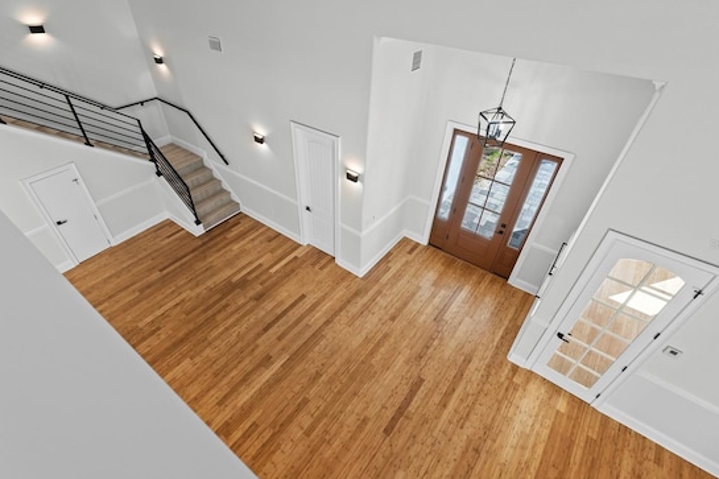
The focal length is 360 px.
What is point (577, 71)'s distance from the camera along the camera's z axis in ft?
12.9

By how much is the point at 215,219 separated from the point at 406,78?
4.09 m

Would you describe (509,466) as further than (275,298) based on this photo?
No

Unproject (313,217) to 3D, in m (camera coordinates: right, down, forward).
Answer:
(-0.76, -0.36, 5.83)

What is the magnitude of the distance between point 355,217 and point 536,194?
2.39 meters

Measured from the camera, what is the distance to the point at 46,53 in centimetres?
517

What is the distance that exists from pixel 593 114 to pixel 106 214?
22.7 ft

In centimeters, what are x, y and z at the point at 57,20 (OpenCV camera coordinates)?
(-447, -323, 510)

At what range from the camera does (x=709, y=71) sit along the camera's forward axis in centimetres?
235

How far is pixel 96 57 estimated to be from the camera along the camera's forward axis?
5630 mm

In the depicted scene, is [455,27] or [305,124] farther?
[305,124]

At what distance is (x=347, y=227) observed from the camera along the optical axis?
17.5 feet

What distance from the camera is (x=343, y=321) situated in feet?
16.3

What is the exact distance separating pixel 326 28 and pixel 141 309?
436 centimetres

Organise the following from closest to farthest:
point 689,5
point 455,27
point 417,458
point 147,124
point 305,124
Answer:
point 689,5
point 455,27
point 417,458
point 305,124
point 147,124

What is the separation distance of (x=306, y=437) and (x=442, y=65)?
4.64 meters

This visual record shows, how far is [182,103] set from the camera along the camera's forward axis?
6.15m

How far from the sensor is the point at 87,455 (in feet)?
1.45

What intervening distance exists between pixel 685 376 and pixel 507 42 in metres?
3.31

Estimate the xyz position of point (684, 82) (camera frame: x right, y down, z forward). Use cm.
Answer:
(202, -98, 243)

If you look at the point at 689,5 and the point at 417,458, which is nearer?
the point at 689,5

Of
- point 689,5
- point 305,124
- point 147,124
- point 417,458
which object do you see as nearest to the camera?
point 689,5

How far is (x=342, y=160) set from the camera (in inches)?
184
